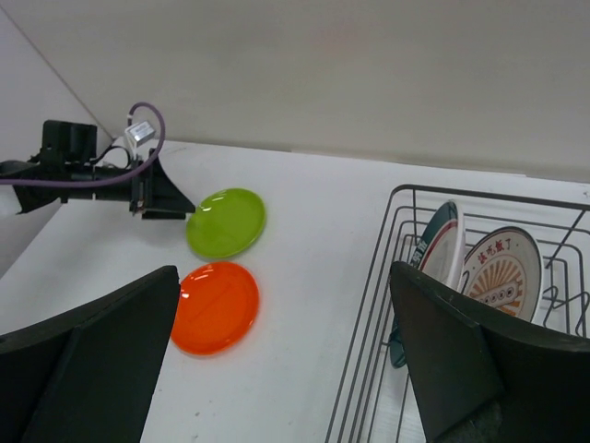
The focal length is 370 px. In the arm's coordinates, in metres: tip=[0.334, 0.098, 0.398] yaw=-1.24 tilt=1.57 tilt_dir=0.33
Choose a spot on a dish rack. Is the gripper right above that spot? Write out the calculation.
Dish rack: pixel (375, 410)
Spot straight below the gripper: (359, 435)
Offset right in the image ~ 0.022 m
Offset up in the image ~ 0.026 m
Image right, in the arm's axes = (cos(yaw), sin(yaw)) = (cos(-1.24), sin(-1.24)) = (0.325, -0.946)
Image up, in the arm's axes = (-sin(yaw), cos(yaw)) = (0.946, 0.325)
Move = offset right * image right + offset up * image up = 0.022 * (0.325, -0.946) + 0.026 * (0.946, 0.325) = (0.032, -0.012) m
Goal = tip + move = (0.334, 0.098) + (0.032, -0.012) = (0.366, 0.086) m
Distance to move = sqrt(0.032**2 + (-0.012)**2) = 0.034 m
Lined up (within 0.02 m)? 0.034 >= 0.02, so no
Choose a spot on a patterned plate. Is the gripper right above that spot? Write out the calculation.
Patterned plate: pixel (502, 279)
Spot straight below the gripper: (359, 435)
Offset right in the image ~ 0.179 m
Offset up in the image ~ 0.124 m
Image right, in the arm's axes = (cos(yaw), sin(yaw)) = (cos(-1.24), sin(-1.24)) = (0.325, -0.946)
Image up, in the arm's axes = (-sin(yaw), cos(yaw)) = (0.946, 0.325)
Move = offset right * image right + offset up * image up = 0.179 * (0.325, -0.946) + 0.124 * (0.946, 0.325) = (0.175, -0.129) m
Goal = tip + move = (0.334, 0.098) + (0.175, -0.129) = (0.509, -0.031) m
Distance to move = sqrt(0.175**2 + (-0.129)**2) = 0.217 m
Lined up (within 0.02 m)? 0.217 >= 0.02, so no
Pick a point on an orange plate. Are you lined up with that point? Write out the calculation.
Orange plate: pixel (219, 300)
Spot straight below the gripper: (359, 435)
Offset right in the image ~ -0.194 m
Offset up in the image ~ 0.192 m
Image right, in the arm's axes = (cos(yaw), sin(yaw)) = (cos(-1.24), sin(-1.24)) = (0.325, -0.946)
Image up, in the arm's axes = (-sin(yaw), cos(yaw)) = (0.946, 0.325)
Move = offset right * image right + offset up * image up = -0.194 * (0.325, -0.946) + 0.192 * (0.946, 0.325) = (0.119, 0.246) m
Goal = tip + move = (0.334, 0.098) + (0.119, 0.246) = (0.453, 0.344) m
Distance to move = sqrt(0.119**2 + 0.246**2) = 0.273 m
Lined up (within 0.02 m)? 0.273 >= 0.02, so no
